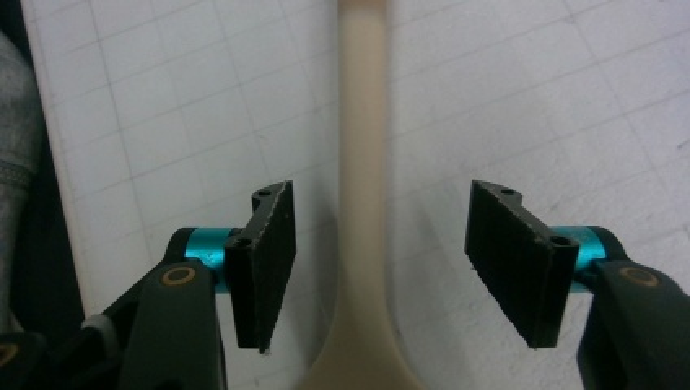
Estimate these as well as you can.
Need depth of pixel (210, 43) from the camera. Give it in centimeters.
Approximately 13.5 centimeters.
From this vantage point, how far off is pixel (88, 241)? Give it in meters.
Somewhere near 0.129 meters.
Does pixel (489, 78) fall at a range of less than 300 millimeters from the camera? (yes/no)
yes
